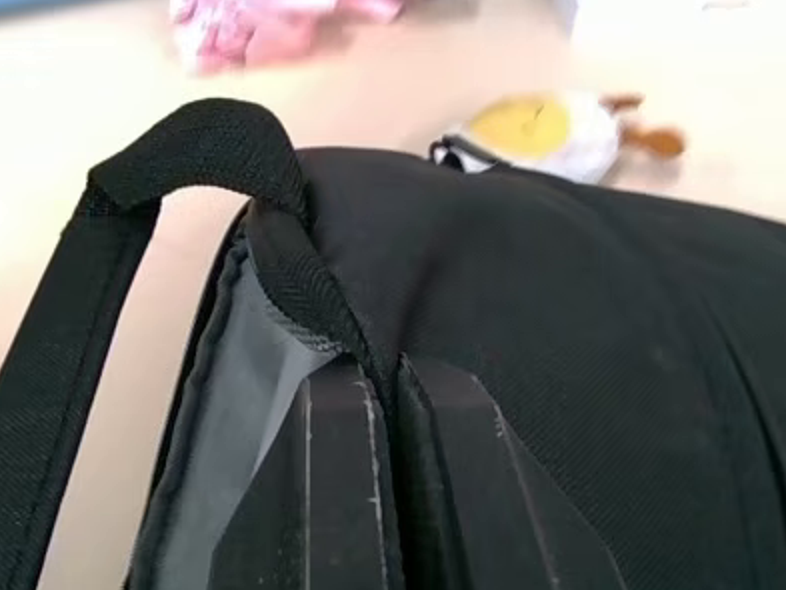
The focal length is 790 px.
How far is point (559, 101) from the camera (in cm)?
34.4
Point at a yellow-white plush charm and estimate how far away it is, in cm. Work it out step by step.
Location: (561, 133)
Edges: (461, 125), (682, 145)
Apparent size = sqrt((682 - 461)^2 + (145 - 125)^2) = 222 px
Actual size ≈ 9.7 cm
Depth = focal length * actual size / apparent size = 790 * 9.7 / 222 = 34.5 cm
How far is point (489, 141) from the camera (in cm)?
33.9
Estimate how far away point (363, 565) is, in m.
0.06
